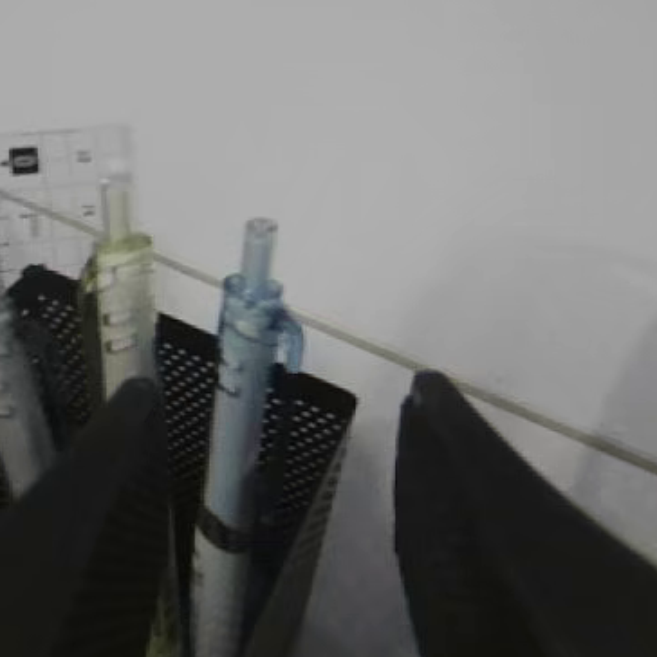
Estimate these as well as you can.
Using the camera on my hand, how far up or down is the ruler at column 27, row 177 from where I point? 0.013 m up.
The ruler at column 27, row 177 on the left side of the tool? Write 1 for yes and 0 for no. 1
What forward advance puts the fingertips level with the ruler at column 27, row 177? 0.051 m.
